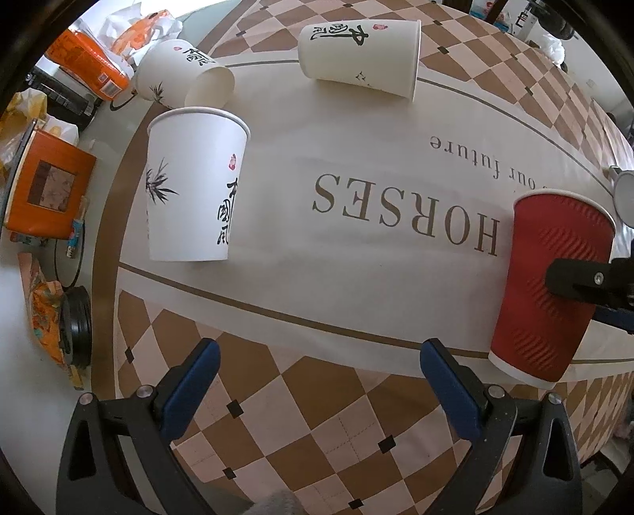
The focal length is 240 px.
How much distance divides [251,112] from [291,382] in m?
0.220

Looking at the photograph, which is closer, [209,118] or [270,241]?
[209,118]

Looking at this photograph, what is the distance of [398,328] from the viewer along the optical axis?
0.153 m

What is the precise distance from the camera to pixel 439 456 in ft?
0.465

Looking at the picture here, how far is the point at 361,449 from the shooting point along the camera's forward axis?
5.88 inches

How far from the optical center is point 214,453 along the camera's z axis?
0.523 feet

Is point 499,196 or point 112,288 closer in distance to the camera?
point 499,196

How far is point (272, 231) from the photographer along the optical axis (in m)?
0.165

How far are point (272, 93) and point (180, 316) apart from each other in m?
0.206

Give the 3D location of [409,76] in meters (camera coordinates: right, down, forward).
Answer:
(0.061, -0.129, 0.117)

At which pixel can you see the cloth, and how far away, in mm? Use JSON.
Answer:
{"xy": [357, 262], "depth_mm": 158}

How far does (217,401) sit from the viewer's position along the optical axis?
6.37 inches

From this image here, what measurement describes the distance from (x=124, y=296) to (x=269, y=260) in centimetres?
15.5

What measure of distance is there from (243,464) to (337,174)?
25.3 cm

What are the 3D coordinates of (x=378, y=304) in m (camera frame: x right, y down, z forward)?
(0.039, 0.023, 0.155)

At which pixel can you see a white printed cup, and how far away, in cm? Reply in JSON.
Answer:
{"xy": [194, 186], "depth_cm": 11.7}

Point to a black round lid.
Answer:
[75,325]

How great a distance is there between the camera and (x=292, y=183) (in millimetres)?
166

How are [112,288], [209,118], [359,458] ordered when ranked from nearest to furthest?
[209,118]
[359,458]
[112,288]

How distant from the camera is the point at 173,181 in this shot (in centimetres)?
11.1
